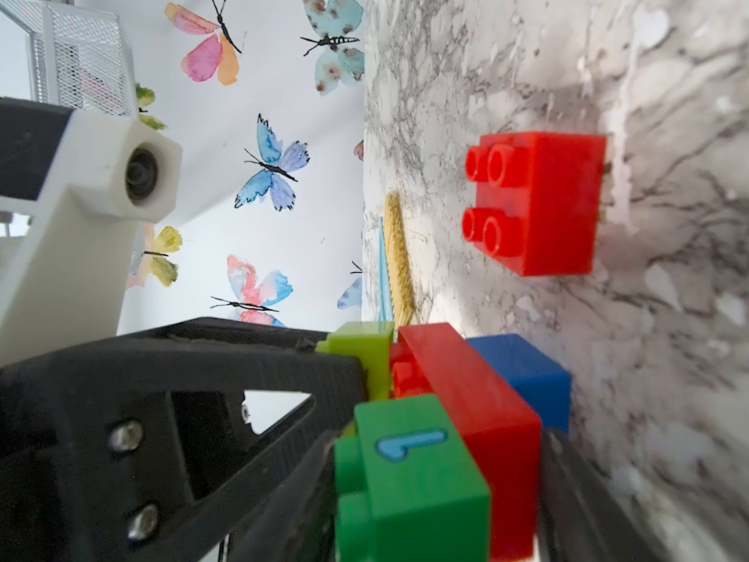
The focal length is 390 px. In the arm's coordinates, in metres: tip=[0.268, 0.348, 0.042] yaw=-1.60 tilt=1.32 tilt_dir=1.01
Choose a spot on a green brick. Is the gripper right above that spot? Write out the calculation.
Green brick: at (411, 487)
Where the gripper would land: (433, 455)
Gap right in the picture ≈ 0.031 m, after correcting for the viewing angle (in raw pixels, the point is left of the landing spot)
Gap up in the picture ≈ 0.011 m, after correcting for the viewing angle (in raw pixels, the point is below the landing spot)
Picture right, in the arm's axes = (cos(yaw), sin(yaw)) = (cos(-1.60), sin(-1.60)) = (-0.029, -1.000)
Picture up, in the arm's axes = (-sin(yaw), cos(yaw)) = (1.000, -0.029)
Move = gap right × picture right + gap up × picture up = 0.031 × (-0.029, -1.000) + 0.011 × (1.000, -0.029) = (0.010, -0.031) m
Goal = tip + move = (0.268, 0.348) + (0.010, -0.031) = (0.278, 0.317) m
Distance to move = √(0.010² + (-0.031)²) = 0.033 m
Lined up (within 0.02 m)? 0.033 ≥ 0.02, so no
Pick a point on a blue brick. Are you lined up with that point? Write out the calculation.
Blue brick: at (523, 366)
Where the gripper would land: (433, 455)
Gap right in the picture ≈ -0.004 m
Gap up in the picture ≈ 0.017 m
Picture right, in the arm's axes = (cos(yaw), sin(yaw)) = (cos(-1.60), sin(-1.60)) = (-0.029, -1.000)
Picture up, in the arm's axes = (-sin(yaw), cos(yaw)) = (1.000, -0.029)
Move = gap right × picture right + gap up × picture up = -0.004 × (-0.029, -1.000) + 0.017 × (1.000, -0.029) = (0.017, 0.004) m
Goal = tip + move = (0.268, 0.348) + (0.017, 0.004) = (0.285, 0.352) m
Distance to move = √(0.017² + 0.004²) = 0.017 m
Lined up (within 0.02 m)? 0.017 < 0.02, so yes
